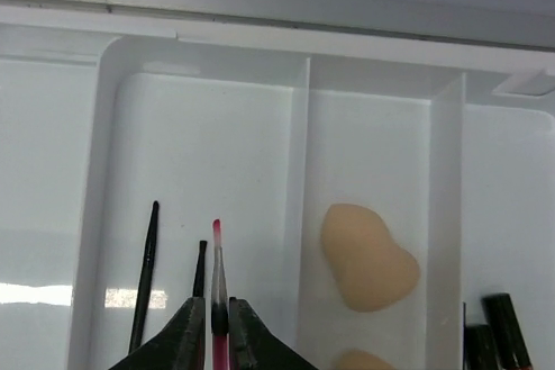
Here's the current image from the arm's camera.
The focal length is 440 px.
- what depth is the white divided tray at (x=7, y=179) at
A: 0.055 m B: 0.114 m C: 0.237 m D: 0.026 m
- C
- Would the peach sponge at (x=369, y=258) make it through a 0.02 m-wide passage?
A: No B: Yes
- A
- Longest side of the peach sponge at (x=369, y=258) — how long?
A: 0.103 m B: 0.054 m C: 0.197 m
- B
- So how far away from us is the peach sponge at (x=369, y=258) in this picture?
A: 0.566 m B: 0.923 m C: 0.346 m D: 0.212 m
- D
